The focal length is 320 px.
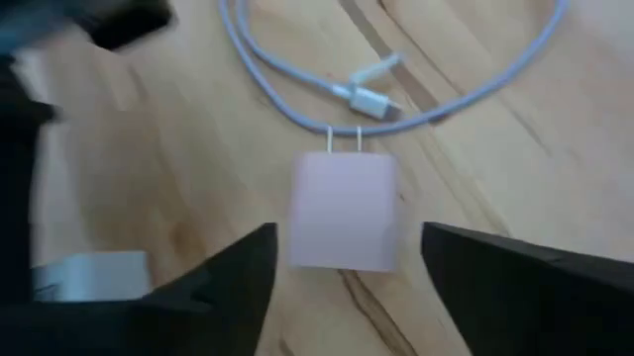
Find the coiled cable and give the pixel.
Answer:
(287, 108)

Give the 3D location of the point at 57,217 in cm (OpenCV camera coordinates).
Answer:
(-14.4, 2.1, 17.7)

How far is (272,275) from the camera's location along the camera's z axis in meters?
0.096

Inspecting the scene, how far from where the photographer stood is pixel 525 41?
0.162 meters

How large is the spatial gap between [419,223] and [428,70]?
8.2cm

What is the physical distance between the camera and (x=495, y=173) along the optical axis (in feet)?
0.475

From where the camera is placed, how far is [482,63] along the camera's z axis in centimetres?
16.3

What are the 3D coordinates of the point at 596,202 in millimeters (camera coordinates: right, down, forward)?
(118, 9, 133)

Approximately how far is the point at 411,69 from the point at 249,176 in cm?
10.2

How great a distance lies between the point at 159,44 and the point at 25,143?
0.121 metres

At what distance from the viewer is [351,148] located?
161 mm

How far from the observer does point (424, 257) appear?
10.5 cm

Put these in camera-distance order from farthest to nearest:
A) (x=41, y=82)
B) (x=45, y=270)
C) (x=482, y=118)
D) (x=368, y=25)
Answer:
(x=41, y=82) → (x=368, y=25) → (x=482, y=118) → (x=45, y=270)

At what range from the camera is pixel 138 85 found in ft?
0.663

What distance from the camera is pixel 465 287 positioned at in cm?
8.1

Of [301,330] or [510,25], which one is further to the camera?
[510,25]

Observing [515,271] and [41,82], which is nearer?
[515,271]

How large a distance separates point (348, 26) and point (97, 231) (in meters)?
0.180
